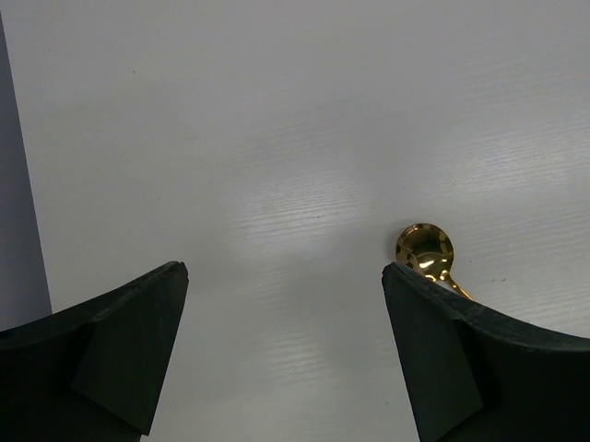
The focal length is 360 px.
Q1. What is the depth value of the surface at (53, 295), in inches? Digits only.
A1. 11.9

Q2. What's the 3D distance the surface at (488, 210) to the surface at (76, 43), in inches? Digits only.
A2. 14.0

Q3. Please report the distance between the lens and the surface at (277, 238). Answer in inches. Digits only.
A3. 11.0

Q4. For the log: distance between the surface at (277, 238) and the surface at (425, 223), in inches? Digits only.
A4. 4.3

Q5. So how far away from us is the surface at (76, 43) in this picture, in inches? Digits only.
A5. 11.8

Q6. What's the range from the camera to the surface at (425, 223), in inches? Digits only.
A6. 10.1

